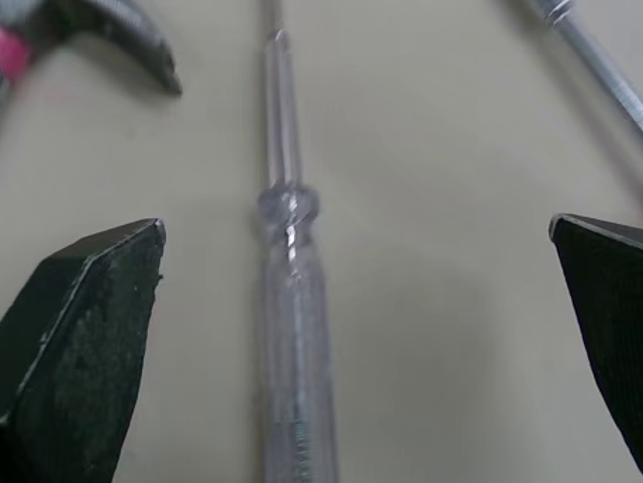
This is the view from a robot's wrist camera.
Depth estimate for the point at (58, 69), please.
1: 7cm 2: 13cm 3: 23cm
2
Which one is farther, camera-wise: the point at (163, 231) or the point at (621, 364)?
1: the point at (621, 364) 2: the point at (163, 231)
2
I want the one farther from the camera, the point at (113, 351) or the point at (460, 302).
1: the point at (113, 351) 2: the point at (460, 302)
2
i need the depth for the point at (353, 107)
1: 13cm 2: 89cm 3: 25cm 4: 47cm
1
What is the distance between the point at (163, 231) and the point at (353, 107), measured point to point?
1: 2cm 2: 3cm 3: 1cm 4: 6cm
4
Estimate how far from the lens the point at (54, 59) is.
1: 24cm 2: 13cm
2
